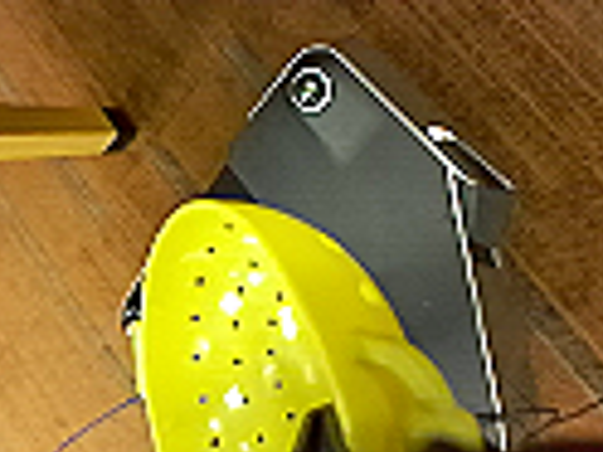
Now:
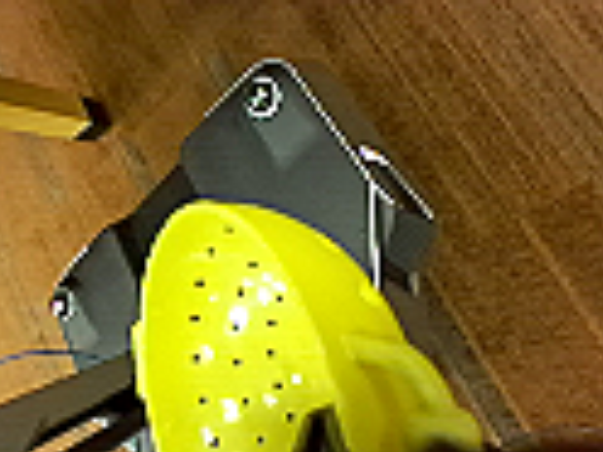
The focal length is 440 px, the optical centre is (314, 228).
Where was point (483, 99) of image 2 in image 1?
[537, 43]
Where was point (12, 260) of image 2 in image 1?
[63, 279]
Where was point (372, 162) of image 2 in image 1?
[443, 142]
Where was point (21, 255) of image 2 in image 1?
[72, 273]
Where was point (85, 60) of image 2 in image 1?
[96, 68]
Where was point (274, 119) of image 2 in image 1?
[328, 109]
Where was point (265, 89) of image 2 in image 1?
[313, 81]
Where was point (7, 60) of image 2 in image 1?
[17, 82]
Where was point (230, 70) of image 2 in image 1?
[252, 54]
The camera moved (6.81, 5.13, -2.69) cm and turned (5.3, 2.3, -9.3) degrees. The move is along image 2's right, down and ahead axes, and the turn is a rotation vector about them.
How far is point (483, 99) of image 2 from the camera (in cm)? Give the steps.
In image 1: (537, 43)
Lens distortion: small
Without the rotation = (537, 43) rotated by (-5.3, -2.3, 9.3) degrees = (531, 127)
Disparity in x = 531 - 483 = 48 px
Pixels from centre = 531 - 314 = 217 px
Depth = (focal length * move right - pixels from centre * move ahead) / disparity = (440 * 6.81 - 217 * (-2.69)) / 48 = (2996.4 - (-583.73)) / 48 = 3580.13 / 48 = 74.6 cm
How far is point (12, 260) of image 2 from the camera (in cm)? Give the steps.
In image 1: (63, 279)
Lens distortion: small
Without the rotation = (63, 279) rotated by (-5.3, -2.3, 9.3) degrees = (28, 278)
Disparity in y = 278 - 260 = 18 px
Pixels from centre = 278 - 228 = 50 px
Depth = (focal length * move down - pixels from centre * move ahead) / disparity = (440 * 5.13 - 50 * (-2.69)) / 18 = (2257.2 - (-134.5)) / 18 = 2391.7 / 18 = 132.9 cm
